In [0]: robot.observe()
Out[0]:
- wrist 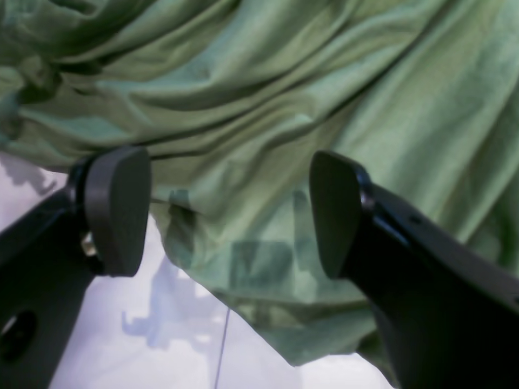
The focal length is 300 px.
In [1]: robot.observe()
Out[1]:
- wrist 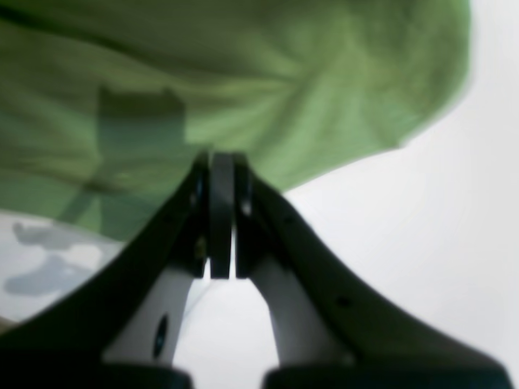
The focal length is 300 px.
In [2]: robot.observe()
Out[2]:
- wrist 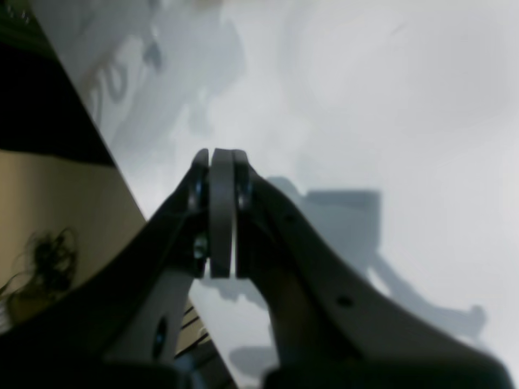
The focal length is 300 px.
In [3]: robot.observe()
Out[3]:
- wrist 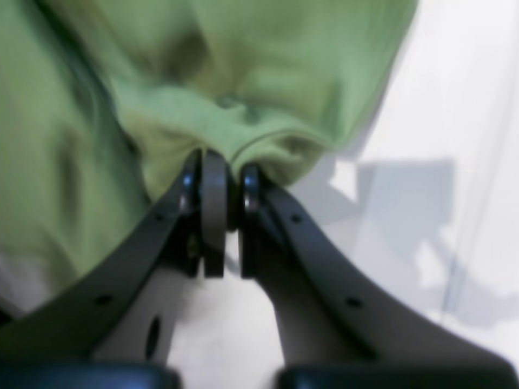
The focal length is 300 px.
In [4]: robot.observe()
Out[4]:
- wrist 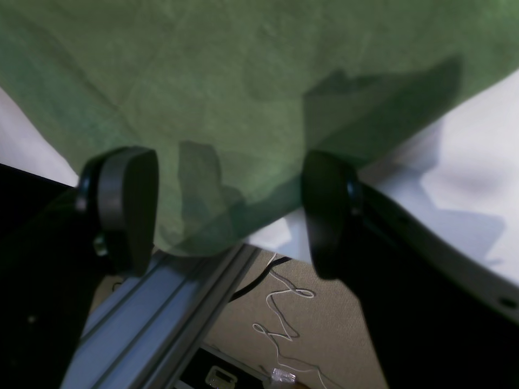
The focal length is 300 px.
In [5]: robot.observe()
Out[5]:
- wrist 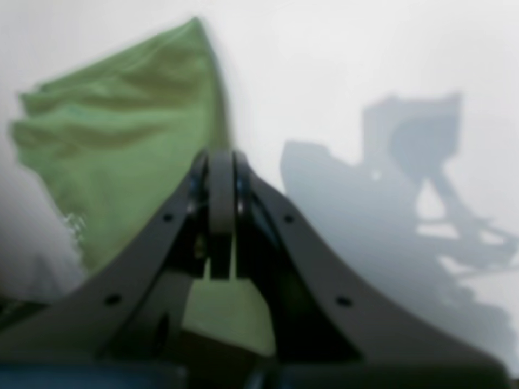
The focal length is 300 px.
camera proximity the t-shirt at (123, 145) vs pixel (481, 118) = pixel (481, 118)
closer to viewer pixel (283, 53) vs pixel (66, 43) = pixel (283, 53)
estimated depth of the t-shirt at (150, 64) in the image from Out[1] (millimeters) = 145
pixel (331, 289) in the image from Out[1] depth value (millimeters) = 62
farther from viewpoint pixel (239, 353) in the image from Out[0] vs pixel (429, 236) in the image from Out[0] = pixel (239, 353) in the image from Out[0]
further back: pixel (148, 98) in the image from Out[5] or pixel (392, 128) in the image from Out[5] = pixel (148, 98) in the image from Out[5]
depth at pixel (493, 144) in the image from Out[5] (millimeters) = 162
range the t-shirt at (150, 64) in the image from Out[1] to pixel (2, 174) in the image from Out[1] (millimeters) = 106
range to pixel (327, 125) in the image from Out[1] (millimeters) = 178
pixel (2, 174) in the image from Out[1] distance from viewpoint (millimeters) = 152
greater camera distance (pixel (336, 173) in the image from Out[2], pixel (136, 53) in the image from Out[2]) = pixel (136, 53) in the image from Out[2]
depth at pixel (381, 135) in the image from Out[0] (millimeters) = 181
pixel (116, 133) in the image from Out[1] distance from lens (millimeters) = 156
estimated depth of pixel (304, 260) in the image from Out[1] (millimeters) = 69
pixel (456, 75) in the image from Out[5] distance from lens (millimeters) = 156
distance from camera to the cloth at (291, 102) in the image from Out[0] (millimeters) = 187
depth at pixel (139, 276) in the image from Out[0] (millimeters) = 208
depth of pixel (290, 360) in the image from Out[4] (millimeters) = 1357
